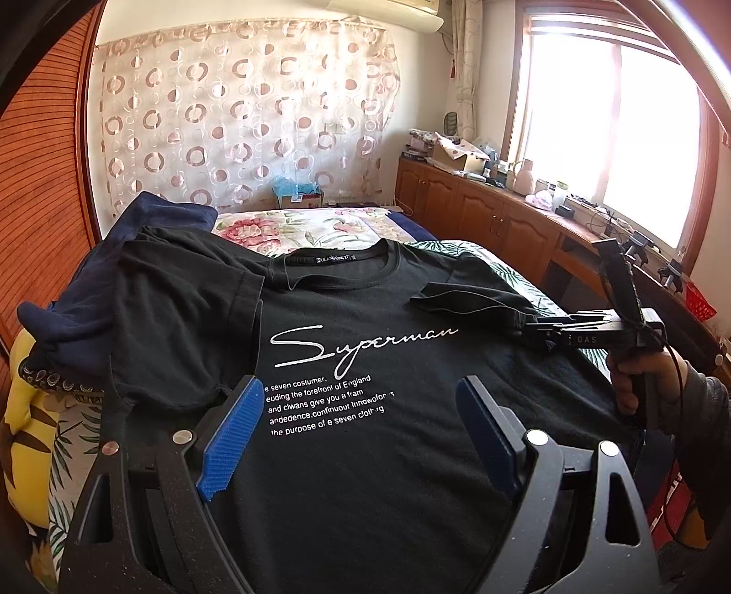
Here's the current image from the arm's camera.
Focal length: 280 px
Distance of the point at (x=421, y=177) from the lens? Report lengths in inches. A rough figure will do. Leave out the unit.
72
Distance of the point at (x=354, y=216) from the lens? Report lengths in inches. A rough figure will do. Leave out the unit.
53
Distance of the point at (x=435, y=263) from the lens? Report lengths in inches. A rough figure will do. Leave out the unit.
16
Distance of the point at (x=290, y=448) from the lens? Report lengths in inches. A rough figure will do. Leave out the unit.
7
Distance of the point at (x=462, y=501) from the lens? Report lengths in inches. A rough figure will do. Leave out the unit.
6
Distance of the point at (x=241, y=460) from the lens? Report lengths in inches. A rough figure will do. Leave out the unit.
6
